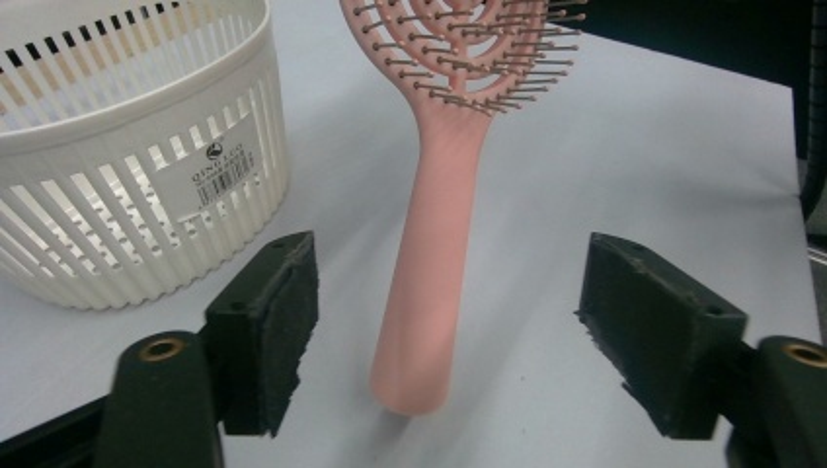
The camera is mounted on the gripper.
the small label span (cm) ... 5
